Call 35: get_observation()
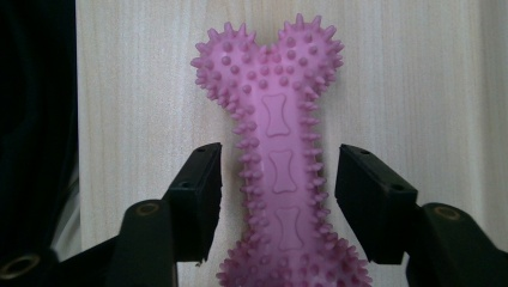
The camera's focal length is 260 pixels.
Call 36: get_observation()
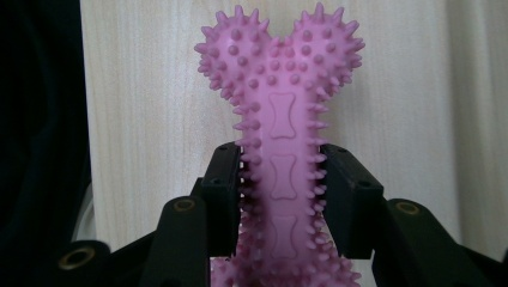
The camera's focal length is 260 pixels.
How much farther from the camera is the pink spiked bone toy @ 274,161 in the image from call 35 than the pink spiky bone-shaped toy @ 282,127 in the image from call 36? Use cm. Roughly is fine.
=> 2 cm.
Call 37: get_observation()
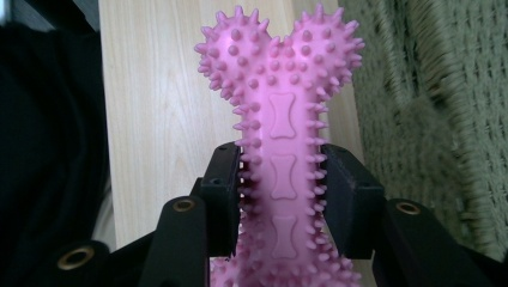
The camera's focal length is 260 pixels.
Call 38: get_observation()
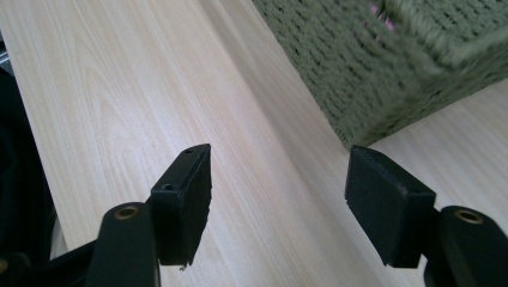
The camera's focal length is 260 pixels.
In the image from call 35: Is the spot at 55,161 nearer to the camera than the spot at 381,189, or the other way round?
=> The spot at 381,189.
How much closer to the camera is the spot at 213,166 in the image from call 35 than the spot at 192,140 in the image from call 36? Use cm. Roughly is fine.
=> 6 cm.
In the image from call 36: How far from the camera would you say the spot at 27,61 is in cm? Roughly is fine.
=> 21 cm.
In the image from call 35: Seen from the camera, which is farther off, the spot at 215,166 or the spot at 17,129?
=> The spot at 17,129.
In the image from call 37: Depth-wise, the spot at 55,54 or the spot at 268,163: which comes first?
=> The spot at 268,163.
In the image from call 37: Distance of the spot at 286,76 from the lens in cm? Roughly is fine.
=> 8 cm.
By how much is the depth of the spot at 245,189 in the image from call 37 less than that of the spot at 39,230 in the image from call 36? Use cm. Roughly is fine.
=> 13 cm.
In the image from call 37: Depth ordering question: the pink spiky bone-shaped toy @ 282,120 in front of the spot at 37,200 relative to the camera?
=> Yes.
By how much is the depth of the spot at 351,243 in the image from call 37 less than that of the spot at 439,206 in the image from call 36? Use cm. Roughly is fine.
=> 6 cm.
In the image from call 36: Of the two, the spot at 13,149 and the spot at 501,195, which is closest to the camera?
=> The spot at 501,195.
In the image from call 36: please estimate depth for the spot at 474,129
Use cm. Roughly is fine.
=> 13 cm.
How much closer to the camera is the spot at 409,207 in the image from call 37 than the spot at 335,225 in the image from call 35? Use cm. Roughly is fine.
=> 4 cm.
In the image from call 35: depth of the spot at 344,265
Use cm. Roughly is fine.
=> 9 cm.
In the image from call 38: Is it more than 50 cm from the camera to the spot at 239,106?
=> No.
